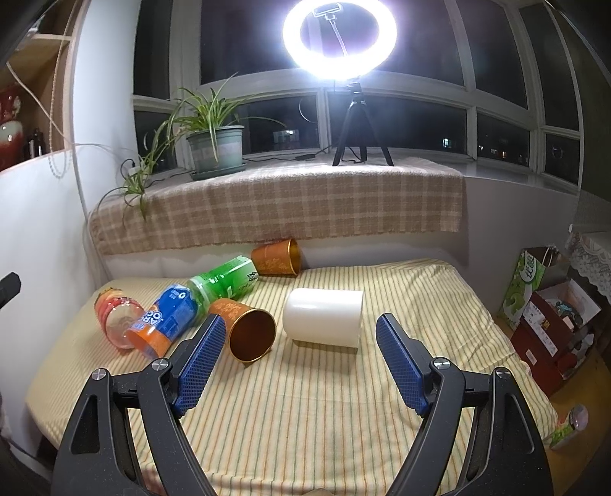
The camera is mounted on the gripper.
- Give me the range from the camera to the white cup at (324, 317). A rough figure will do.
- 0.27 m
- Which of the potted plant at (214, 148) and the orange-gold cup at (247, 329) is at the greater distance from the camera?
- the potted plant
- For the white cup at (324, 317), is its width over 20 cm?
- no
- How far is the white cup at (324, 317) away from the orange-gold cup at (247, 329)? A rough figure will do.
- 0.11 m
